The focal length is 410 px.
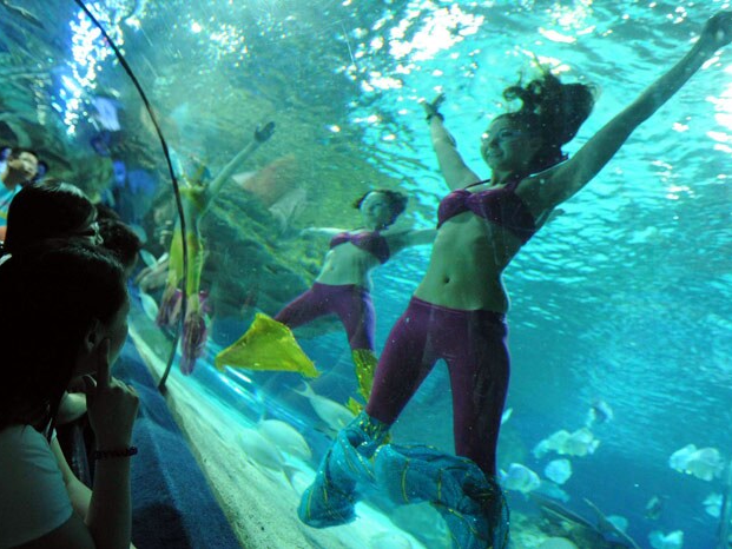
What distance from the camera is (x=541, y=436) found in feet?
82.0

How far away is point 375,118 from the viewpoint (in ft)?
10.7

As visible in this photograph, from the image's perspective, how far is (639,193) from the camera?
288 centimetres

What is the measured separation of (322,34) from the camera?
314 centimetres

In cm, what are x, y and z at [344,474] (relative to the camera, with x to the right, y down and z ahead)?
(-11, 107, 222)

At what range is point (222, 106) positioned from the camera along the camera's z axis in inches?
167

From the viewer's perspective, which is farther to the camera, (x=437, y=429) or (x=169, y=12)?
(x=169, y=12)

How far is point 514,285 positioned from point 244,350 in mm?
3311

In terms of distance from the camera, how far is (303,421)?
3.50 m

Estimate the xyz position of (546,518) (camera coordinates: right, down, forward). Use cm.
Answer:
(256, 347, 585)

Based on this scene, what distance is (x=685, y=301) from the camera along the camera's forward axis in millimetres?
3176

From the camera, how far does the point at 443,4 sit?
2588 mm

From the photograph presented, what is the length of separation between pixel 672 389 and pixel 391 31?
21.7 ft

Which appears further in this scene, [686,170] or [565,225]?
[565,225]

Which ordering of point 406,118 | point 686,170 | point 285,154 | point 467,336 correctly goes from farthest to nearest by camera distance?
point 285,154
point 406,118
point 686,170
point 467,336

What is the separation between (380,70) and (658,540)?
23360 millimetres

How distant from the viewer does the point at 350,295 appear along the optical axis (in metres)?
3.04

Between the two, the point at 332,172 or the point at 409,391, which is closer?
the point at 409,391

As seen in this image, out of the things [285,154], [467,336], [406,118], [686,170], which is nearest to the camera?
[467,336]

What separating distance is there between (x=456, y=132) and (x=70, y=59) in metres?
5.59

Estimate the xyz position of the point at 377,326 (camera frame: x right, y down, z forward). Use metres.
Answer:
(0.08, 0.36, 2.88)

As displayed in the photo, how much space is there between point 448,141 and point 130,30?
411cm

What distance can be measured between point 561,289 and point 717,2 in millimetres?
3561
